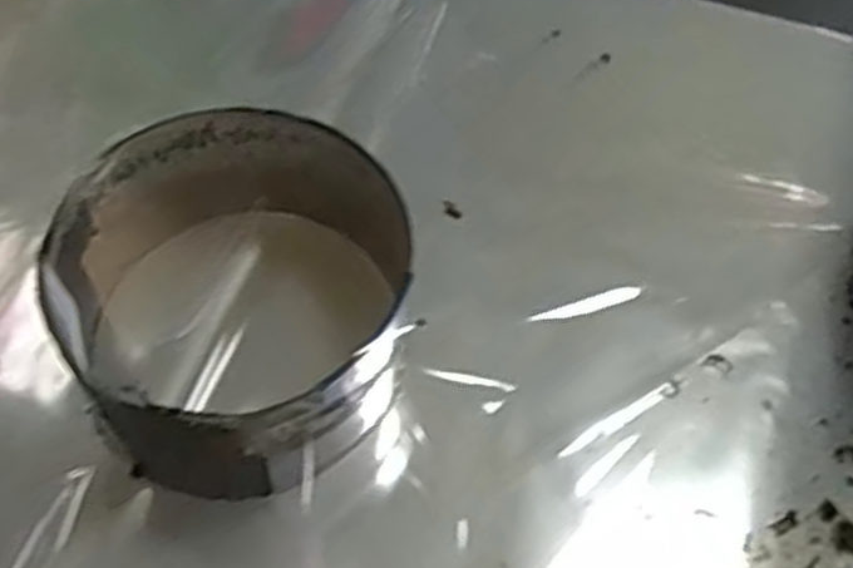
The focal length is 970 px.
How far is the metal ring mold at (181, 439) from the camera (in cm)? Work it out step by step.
Edges: (223, 108), (223, 499)
Real span ~ 21.3 cm
Span in the image = 499 - 108 = 391 px
Distance from the camera = focal length * real span / span in the image = 970 * 21.3 / 391 = 52.8 cm
